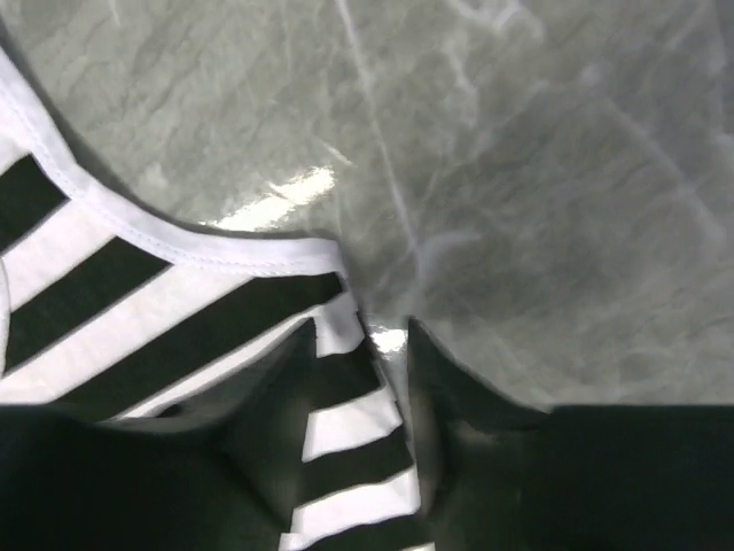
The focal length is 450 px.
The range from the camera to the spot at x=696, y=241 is 13.7 cm.
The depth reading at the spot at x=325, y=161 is 14.3 cm.
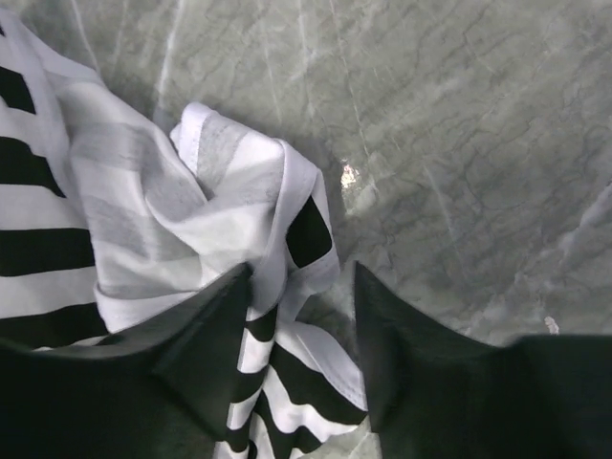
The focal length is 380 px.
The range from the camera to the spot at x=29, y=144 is 16.4 cm.
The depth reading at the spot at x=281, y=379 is 15.9 cm.
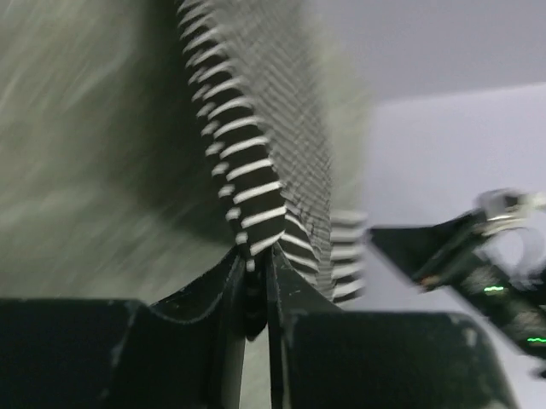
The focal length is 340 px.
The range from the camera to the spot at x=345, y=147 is 71.3 cm.
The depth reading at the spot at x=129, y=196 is 31.3 cm.
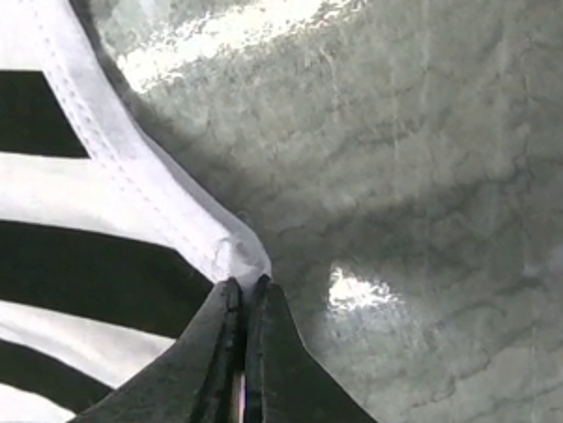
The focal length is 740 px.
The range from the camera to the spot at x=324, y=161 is 15.7 cm.
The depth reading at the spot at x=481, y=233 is 15.1 cm.
